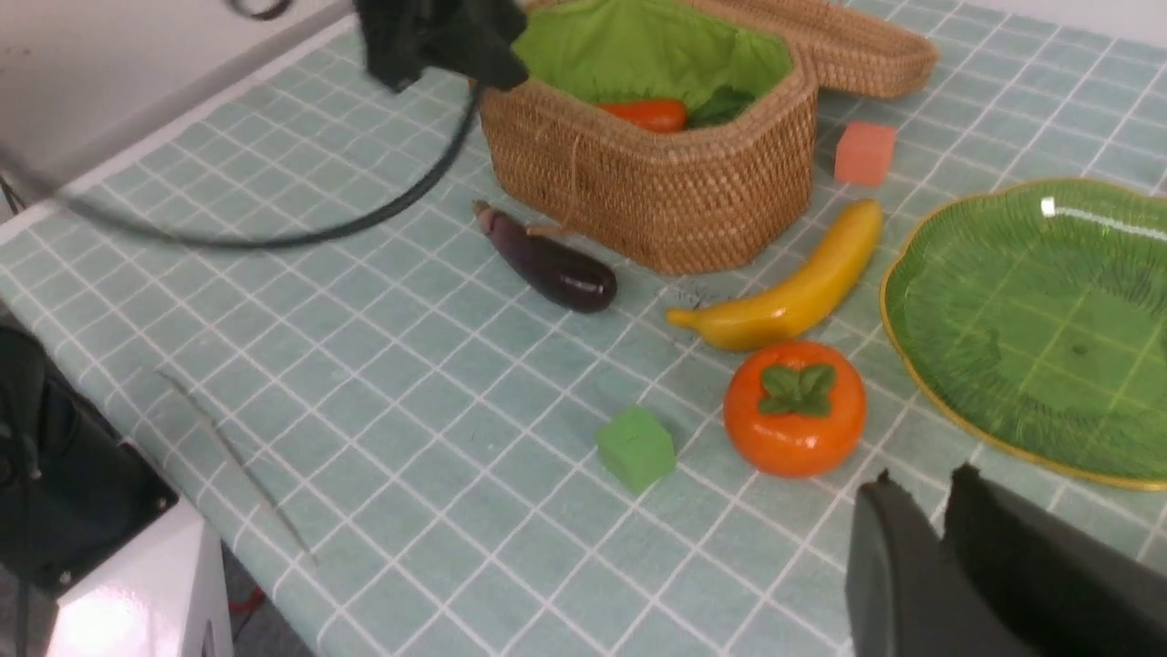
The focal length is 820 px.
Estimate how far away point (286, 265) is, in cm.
72.3
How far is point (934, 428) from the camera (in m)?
0.517
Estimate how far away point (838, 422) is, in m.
0.471
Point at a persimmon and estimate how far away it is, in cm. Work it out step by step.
Location: (792, 411)
Edges: (723, 409), (866, 409)
Size in the image = 866 - 723 = 143 px
Actual size ≈ 8.2 cm
Distance = focal length · actual size / size in the image = 820 · 8.2 / 143 = 47.0 cm
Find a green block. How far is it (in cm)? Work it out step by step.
Location: (636, 447)
Edges: (613, 418), (661, 478)
Size in the image = √((661 - 613)² + (478 - 418)²) = 77 px
Actual size ≈ 4.8 cm
Distance = focal length · actual size / size in the image = 820 · 4.8 / 77 = 51.1 cm
